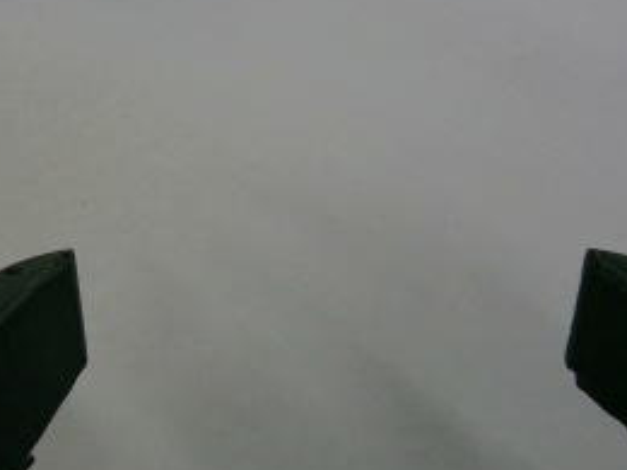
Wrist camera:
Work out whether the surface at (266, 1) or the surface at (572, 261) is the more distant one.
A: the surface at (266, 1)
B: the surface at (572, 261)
A: the surface at (266, 1)
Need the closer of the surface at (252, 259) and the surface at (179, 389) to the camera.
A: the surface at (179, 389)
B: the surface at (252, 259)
A: the surface at (179, 389)
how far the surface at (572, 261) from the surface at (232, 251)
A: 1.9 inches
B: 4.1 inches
B: 4.1 inches
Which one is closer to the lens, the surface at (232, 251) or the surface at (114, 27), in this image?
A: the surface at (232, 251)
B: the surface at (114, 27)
A: the surface at (232, 251)
